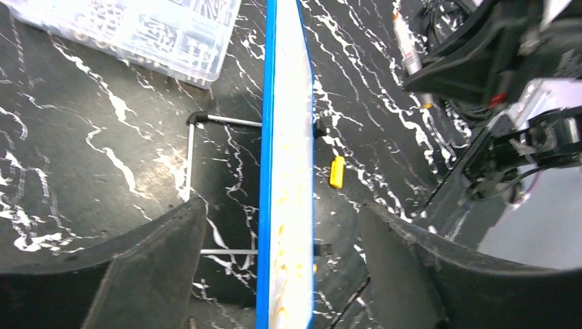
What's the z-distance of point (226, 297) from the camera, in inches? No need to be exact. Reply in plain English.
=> Point (226, 297) is at a depth of 12 inches.
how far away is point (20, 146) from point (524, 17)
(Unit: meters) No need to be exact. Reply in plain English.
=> The estimated distance from point (20, 146) to point (524, 17) is 0.42 meters.
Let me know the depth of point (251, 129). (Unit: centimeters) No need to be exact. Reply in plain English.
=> The depth of point (251, 129) is 36 centimeters.
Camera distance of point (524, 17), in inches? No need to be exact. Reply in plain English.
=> The distance between the lens and point (524, 17) is 8 inches.
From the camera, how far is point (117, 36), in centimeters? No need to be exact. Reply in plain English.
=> Point (117, 36) appears at a camera distance of 31 centimeters.
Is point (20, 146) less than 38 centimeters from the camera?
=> yes
